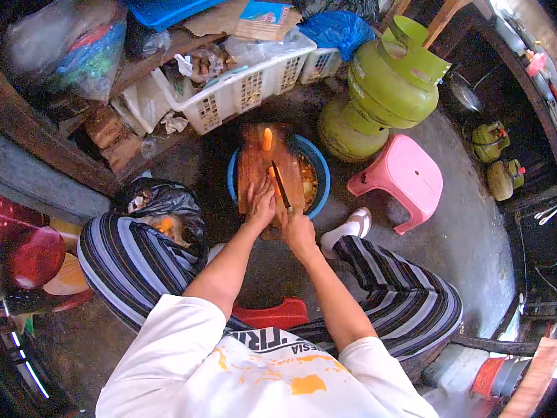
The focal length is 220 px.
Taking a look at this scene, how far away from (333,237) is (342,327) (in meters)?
0.34

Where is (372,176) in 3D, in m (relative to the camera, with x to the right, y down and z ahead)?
(0.314, -0.106, 0.664)

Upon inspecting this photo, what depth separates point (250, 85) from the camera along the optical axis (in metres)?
0.41

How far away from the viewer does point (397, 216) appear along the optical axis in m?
0.79

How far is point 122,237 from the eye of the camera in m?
0.23

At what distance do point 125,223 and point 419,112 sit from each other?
0.64m

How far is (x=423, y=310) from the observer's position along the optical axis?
309mm

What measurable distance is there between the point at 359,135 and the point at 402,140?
18.5 centimetres

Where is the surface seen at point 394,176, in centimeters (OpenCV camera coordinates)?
(37.2, -10.2, 60.8)

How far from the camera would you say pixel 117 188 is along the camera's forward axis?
41.9 cm

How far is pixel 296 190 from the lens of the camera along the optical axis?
613 millimetres

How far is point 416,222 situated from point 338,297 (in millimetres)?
527

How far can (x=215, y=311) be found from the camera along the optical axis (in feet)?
0.86

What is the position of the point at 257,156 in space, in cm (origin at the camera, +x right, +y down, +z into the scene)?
(-6.3, -15.4, 62.0)

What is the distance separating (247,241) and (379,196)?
609 mm

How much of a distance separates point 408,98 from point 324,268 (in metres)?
0.42

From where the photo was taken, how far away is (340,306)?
332mm

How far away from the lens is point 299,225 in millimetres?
471
